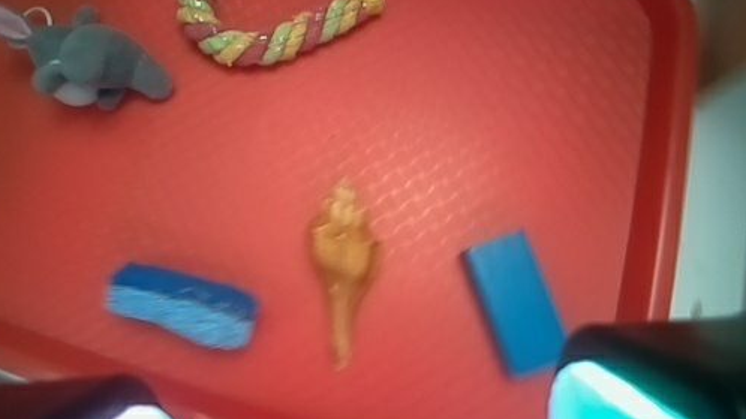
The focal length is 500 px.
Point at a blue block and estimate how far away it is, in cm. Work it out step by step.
Pixel: (502, 265)
Opposite edges: (493, 241), (542, 368)
Apparent size = sqrt((542 - 493)^2 + (368 - 241)^2) = 136 px
True size: about 6.8 cm
Distance from the camera = focal length * true size / apparent size = 500 * 6.8 / 136 = 25.0 cm
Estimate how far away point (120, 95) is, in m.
0.29
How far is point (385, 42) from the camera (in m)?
0.30
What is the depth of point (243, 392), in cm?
26.1
